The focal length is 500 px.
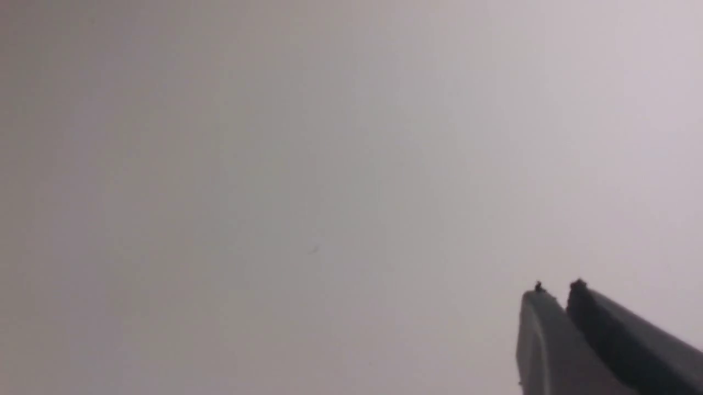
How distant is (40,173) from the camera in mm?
519

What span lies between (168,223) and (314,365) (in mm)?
211

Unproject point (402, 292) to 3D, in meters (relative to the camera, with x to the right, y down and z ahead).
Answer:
(0.042, 0.089, 0.513)

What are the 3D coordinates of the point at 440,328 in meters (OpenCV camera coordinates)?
(0.081, 0.126, 0.512)

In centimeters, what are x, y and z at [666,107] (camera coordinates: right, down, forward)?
(31.4, -10.2, 51.6)

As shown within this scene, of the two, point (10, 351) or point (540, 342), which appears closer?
point (540, 342)

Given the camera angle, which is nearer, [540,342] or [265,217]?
[540,342]

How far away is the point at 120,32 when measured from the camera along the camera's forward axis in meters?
0.521

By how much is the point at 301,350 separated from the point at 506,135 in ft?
1.007

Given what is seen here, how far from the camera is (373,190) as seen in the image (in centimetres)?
51.5

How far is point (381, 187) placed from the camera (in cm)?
51.5

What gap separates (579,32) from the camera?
518mm

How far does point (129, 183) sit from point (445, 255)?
334 mm

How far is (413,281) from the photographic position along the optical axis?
20.21 inches

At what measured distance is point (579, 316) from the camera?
102mm

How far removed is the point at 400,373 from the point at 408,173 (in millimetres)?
206

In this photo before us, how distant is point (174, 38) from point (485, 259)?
0.396 meters

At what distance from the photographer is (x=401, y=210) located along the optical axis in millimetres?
515

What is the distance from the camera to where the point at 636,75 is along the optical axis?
1.694 feet

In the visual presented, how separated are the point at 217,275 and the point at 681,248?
0.478 m

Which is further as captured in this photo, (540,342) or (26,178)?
(26,178)
